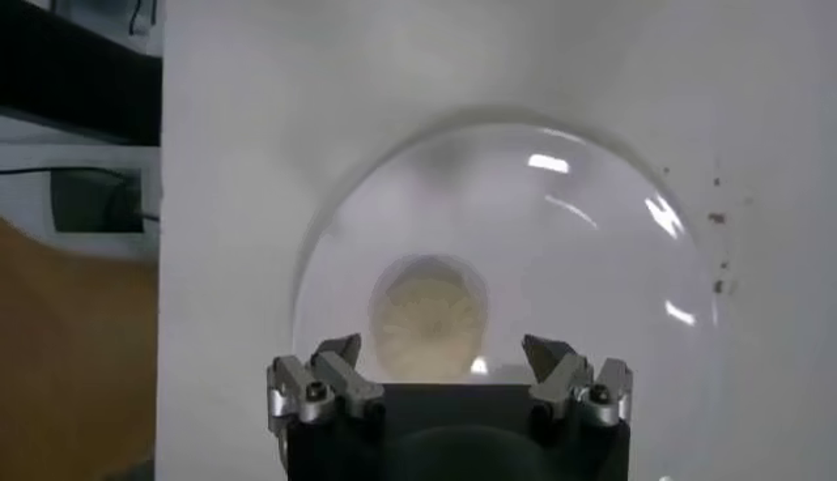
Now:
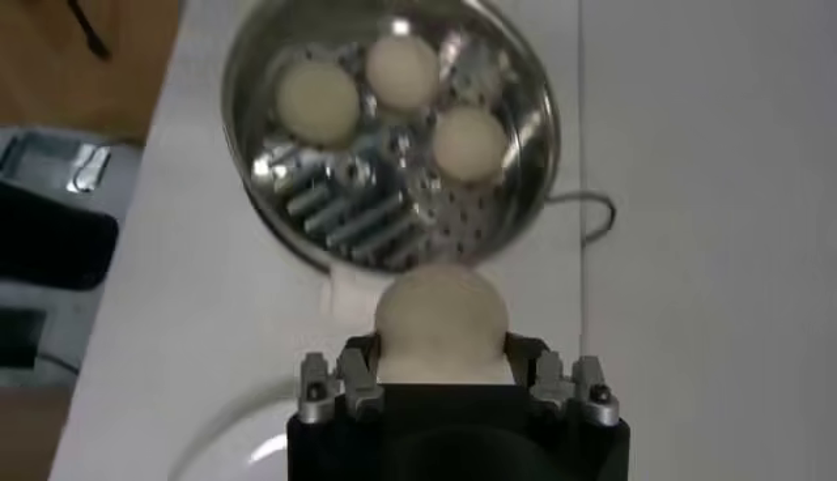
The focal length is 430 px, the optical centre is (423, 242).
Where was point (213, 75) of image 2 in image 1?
out of view
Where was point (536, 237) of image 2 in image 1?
out of view
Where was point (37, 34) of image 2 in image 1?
out of view
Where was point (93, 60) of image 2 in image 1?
out of view
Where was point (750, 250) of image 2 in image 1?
out of view
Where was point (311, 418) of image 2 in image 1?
on the gripper
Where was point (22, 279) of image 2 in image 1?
[106, 134]
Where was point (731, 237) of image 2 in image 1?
out of view
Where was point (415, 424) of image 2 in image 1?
on the gripper
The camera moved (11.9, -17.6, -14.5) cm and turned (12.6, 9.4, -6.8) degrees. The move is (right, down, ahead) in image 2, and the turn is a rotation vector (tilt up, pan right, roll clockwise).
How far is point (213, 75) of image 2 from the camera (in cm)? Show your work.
Same point in image 1: out of view, so can't triangulate
Depth ≈ 56.5 cm
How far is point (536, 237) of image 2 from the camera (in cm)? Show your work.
Same point in image 1: out of view, so can't triangulate
Depth ≈ 61.1 cm
